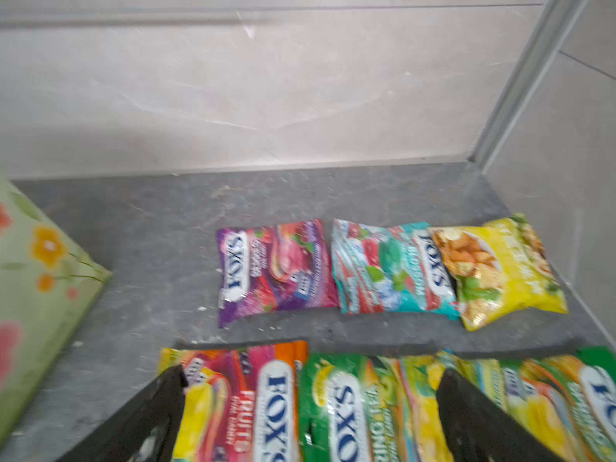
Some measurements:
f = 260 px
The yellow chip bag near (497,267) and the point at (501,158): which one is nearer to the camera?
The yellow chip bag near (497,267).
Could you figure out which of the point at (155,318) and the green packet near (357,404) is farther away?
The point at (155,318).
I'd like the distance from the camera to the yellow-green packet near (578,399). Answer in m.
0.24m.
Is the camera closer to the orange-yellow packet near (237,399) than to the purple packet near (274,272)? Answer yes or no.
Yes.
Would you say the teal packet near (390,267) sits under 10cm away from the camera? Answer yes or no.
No.
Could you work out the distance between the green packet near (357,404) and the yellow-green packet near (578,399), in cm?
21cm.
